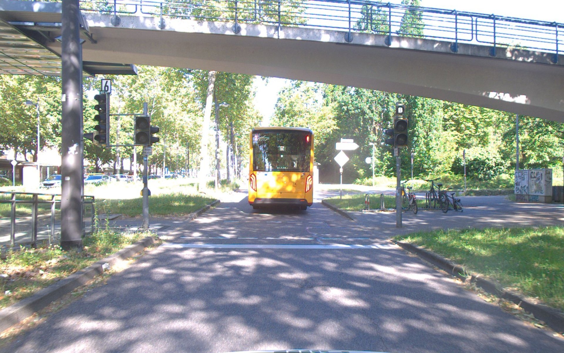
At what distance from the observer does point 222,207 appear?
2227cm

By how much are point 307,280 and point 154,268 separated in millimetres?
2590

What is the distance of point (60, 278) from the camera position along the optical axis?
642 centimetres

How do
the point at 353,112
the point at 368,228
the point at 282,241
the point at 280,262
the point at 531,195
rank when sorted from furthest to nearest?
the point at 353,112 → the point at 531,195 → the point at 368,228 → the point at 282,241 → the point at 280,262

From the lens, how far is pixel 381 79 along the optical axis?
15567mm

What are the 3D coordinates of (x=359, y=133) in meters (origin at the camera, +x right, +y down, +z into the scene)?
(8.90, -4.65, 57.79)

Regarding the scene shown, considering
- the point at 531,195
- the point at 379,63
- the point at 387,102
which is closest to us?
the point at 379,63

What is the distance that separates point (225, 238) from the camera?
11744mm

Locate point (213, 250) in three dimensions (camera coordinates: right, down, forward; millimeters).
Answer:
(-1520, 1519, 9854)

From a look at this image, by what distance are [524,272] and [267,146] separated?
39.9 feet

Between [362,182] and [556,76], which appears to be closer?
[556,76]

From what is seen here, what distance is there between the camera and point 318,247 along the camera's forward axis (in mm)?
10339

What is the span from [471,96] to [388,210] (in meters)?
4.92

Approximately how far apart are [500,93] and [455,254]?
974 centimetres

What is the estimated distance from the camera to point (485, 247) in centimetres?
870

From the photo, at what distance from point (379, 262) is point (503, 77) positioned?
1051 cm

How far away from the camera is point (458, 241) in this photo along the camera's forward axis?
9529 mm

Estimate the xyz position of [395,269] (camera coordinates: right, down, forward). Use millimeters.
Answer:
(1850, 1558, 8064)

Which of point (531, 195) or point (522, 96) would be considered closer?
point (522, 96)

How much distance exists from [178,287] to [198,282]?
1.36 feet

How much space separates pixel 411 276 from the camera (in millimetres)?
7344

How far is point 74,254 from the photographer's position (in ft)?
26.3

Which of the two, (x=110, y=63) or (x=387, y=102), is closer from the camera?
(x=110, y=63)
